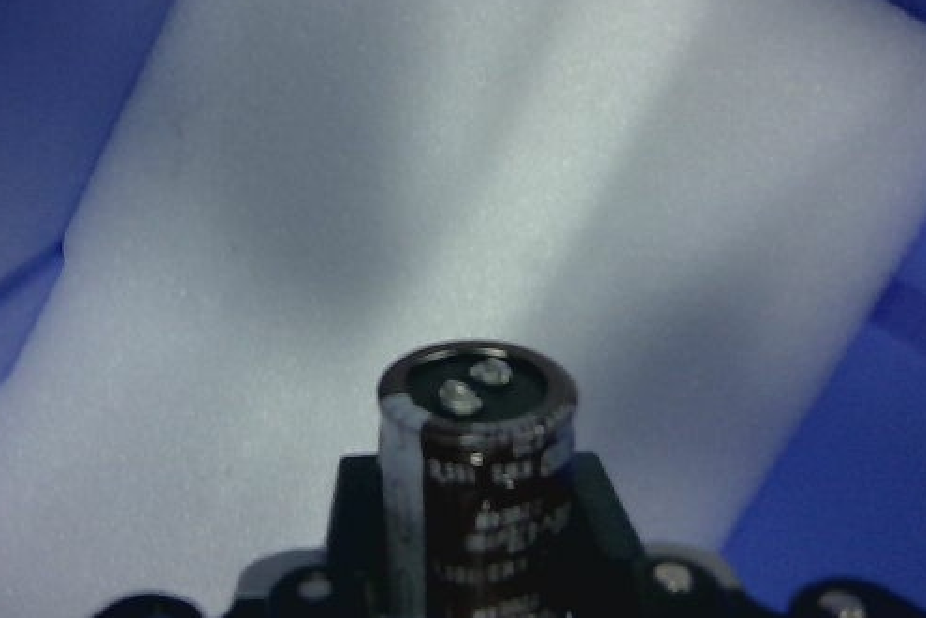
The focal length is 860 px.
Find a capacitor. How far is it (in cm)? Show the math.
Position in the image: (476, 441)
Opposite edges: (384, 488), (569, 488)
Span in pixels = 569 − 384 = 185 px
Physical span ≈ 2.7 cm
Distance = focal length × physical span ÷ span in pixels = 860 × 2.7 ÷ 185 = 12.6 cm
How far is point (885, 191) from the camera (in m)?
0.229
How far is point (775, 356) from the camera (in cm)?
23.7
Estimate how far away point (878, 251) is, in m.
0.233
